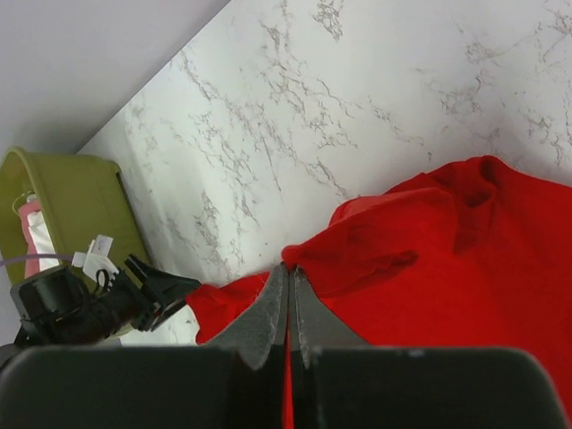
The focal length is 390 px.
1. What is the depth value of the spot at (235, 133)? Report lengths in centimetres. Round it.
Approx. 56 cm
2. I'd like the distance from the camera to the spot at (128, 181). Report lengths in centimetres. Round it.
Approx. 76 cm
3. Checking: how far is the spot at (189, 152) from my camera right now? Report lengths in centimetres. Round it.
Approx. 63 cm
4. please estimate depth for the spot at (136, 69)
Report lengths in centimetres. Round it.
Approx. 64 cm
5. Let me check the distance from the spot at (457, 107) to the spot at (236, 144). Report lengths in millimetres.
Approx. 306 mm
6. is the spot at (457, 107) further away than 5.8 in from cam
Yes
